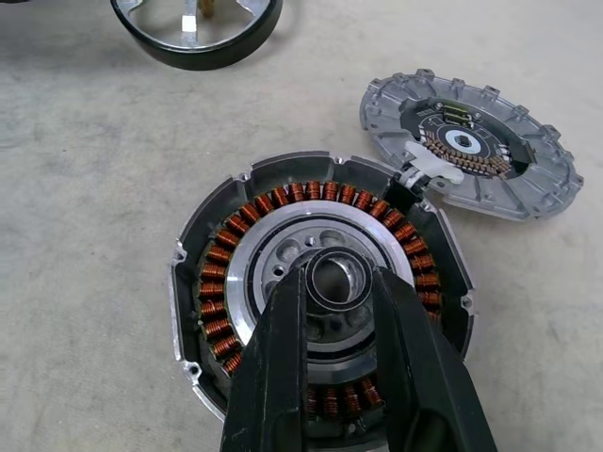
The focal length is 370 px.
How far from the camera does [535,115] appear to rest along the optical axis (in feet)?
0.60

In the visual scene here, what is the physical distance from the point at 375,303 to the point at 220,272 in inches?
2.06

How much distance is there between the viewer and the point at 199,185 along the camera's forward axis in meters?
0.16

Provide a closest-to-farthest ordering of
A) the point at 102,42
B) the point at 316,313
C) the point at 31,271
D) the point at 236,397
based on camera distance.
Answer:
the point at 236,397 → the point at 316,313 → the point at 31,271 → the point at 102,42

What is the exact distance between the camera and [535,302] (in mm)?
142

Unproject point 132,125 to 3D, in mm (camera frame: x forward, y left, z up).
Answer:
(168, 75, 46)

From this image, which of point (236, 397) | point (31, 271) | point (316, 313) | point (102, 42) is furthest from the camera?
point (102, 42)

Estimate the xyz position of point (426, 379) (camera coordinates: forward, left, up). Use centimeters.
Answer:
(6.2, -2.2, -2.6)

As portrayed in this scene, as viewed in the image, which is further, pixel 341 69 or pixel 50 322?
pixel 341 69

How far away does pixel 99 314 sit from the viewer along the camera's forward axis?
13.1 cm

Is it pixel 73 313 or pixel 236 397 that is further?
pixel 73 313

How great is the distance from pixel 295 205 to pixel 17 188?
0.12m

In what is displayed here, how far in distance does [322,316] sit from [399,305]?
3.3 cm

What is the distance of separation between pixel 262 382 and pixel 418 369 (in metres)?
0.03

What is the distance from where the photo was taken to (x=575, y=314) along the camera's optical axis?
141 millimetres

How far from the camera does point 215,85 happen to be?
182mm

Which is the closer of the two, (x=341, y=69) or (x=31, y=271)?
(x=31, y=271)

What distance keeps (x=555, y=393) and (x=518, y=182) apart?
76mm

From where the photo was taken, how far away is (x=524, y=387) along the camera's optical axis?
0.13 metres

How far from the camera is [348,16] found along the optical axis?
0.21 m

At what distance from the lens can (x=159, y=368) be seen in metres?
0.12

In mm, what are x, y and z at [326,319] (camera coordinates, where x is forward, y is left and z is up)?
(107, -8, -27)

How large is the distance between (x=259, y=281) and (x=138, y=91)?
0.12 m
